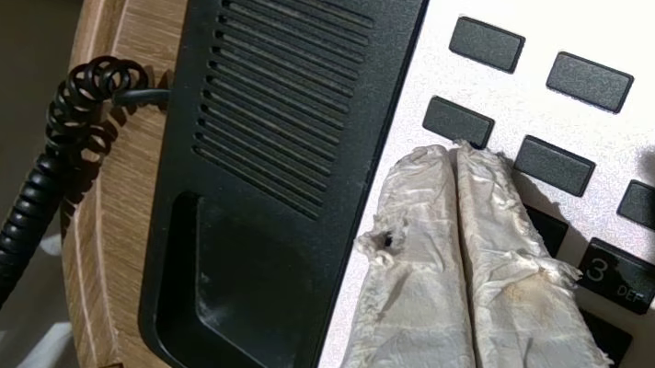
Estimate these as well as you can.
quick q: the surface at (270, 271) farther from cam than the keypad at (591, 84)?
Yes.

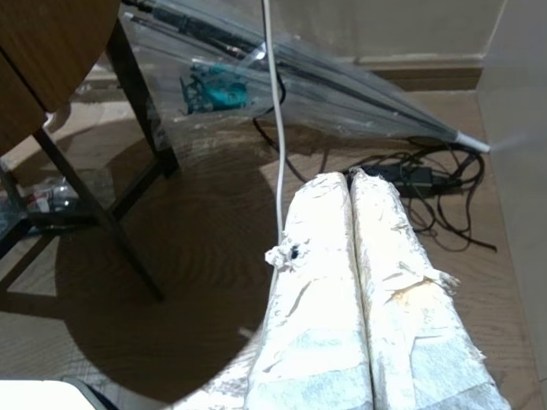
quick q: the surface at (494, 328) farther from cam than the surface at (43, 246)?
No.

